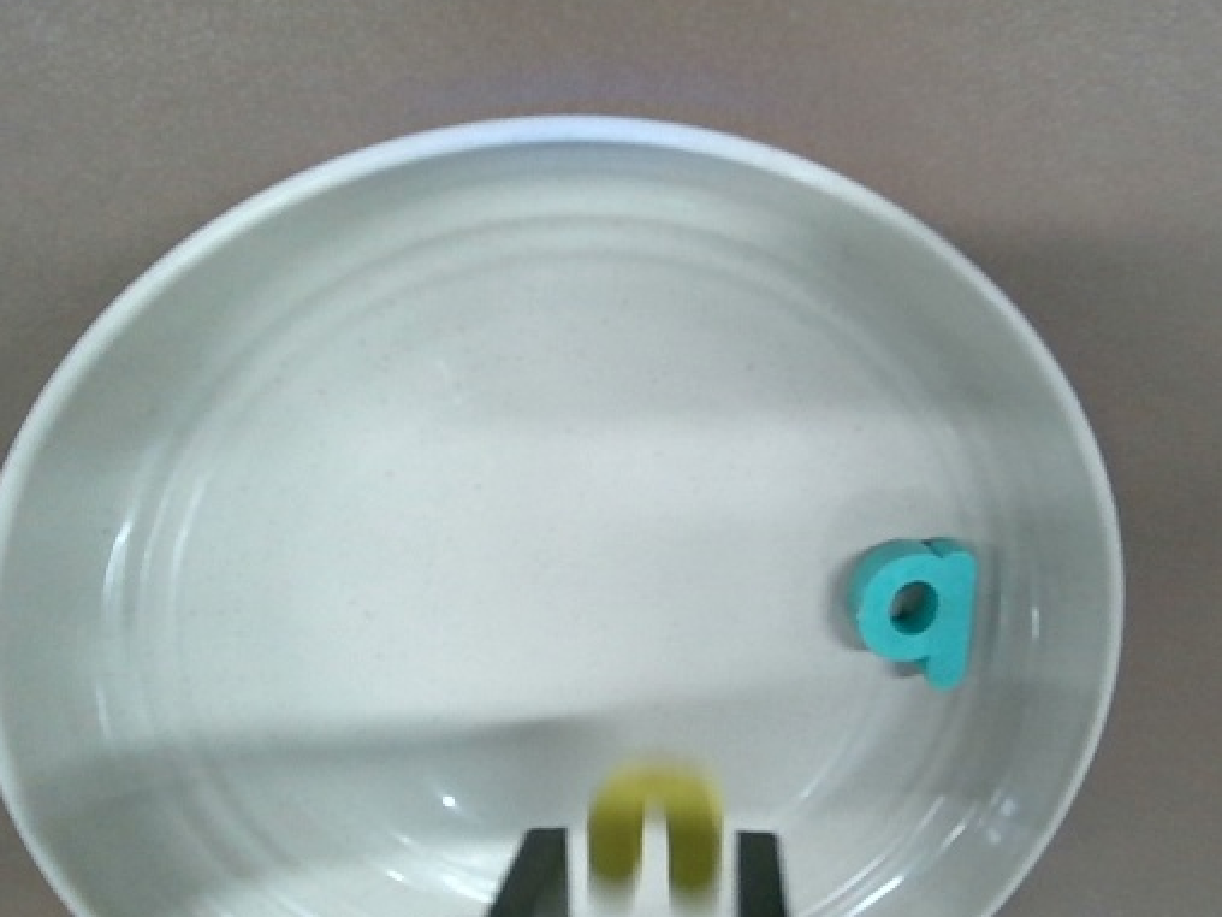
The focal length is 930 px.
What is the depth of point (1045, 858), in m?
0.23
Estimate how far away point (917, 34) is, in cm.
15.7
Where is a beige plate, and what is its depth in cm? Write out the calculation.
Location: (426, 451)
Opposite edges: (23, 428), (1084, 774)
Size in pixels = √((1084 − 23)² + (774 − 428)²) = 1116 px
Real size ≈ 19.4 cm
Depth = focal length × real size ÷ size in pixels = 930 × 19.4 ÷ 1116 = 16.2 cm
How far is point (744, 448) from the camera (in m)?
0.17
